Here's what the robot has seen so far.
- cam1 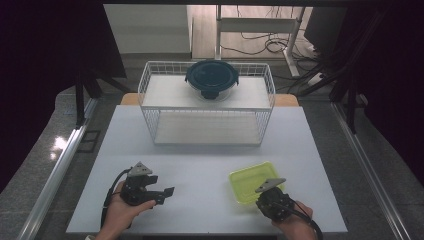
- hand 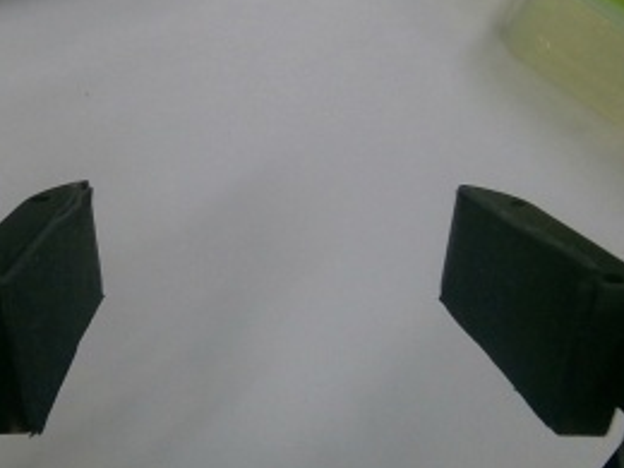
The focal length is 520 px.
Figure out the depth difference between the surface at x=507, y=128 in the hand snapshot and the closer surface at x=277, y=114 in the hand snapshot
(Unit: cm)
Looks like 4.4 centimetres.
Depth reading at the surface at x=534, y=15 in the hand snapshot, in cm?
Roughly 29.4 centimetres from the viewpoint.
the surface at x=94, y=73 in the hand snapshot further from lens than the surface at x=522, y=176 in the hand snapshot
no
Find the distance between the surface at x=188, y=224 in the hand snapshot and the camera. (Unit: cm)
The surface at x=188, y=224 in the hand snapshot sits about 17.3 centimetres away.
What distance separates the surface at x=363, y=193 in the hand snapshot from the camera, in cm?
I'd estimate 20.6 centimetres.
